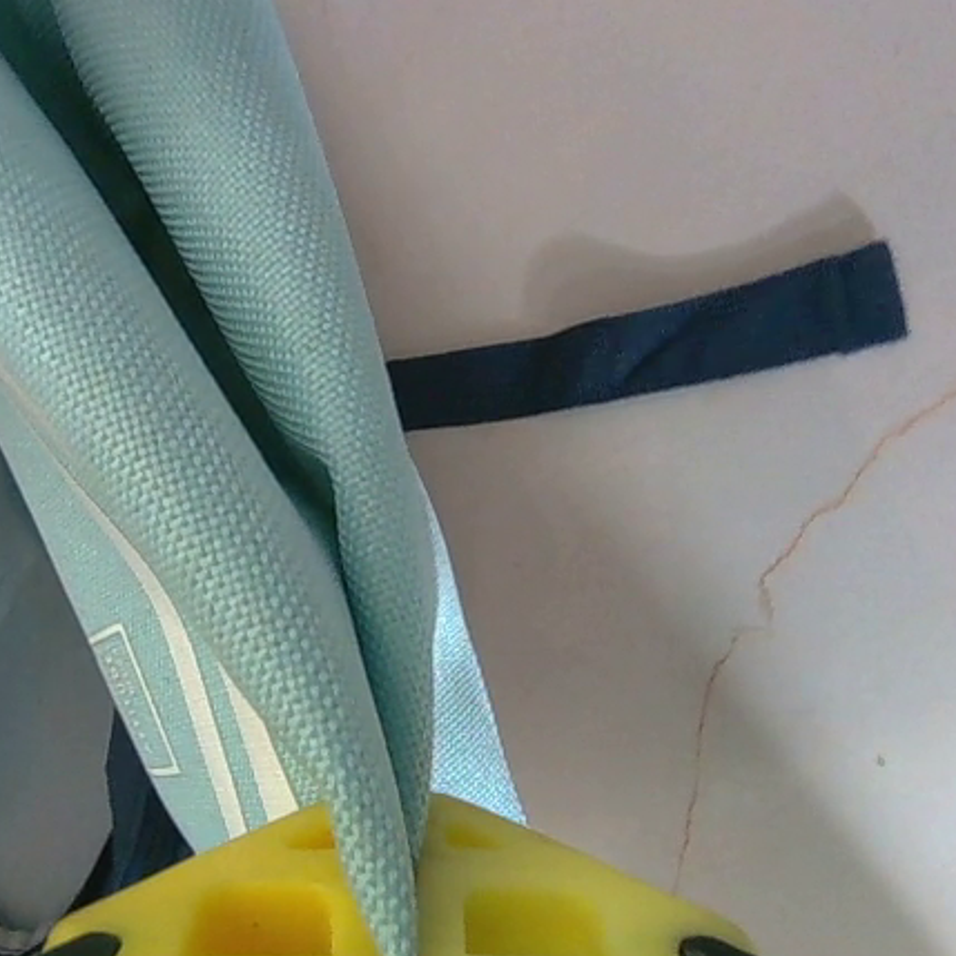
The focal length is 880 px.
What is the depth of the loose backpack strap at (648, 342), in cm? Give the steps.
Real size: about 2.2 cm
Edges: (641, 313), (660, 391)
Apparent size = sqrt((660 - 641)^2 + (391 - 313)^2) = 80 px
Distance = focal length * real size / apparent size = 880 * 2.2 / 80 = 24.2 cm
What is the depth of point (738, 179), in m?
0.225
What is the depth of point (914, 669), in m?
0.201
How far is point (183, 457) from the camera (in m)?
0.073
